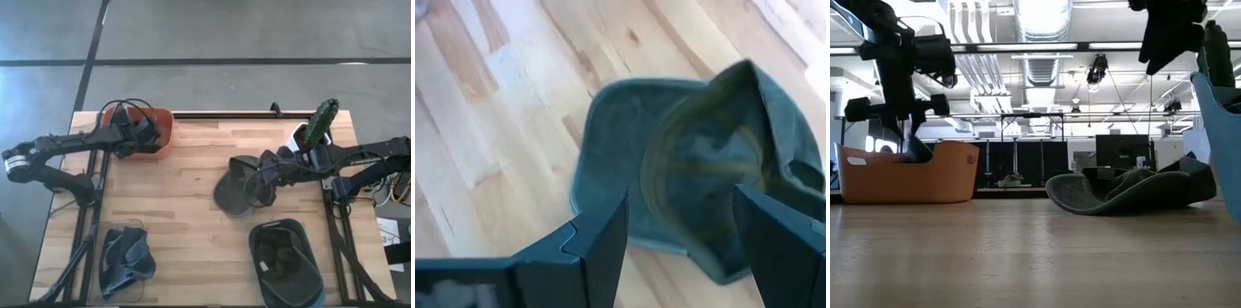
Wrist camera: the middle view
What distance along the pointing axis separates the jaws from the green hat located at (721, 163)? ~13.7 cm
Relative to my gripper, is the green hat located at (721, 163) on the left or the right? Right
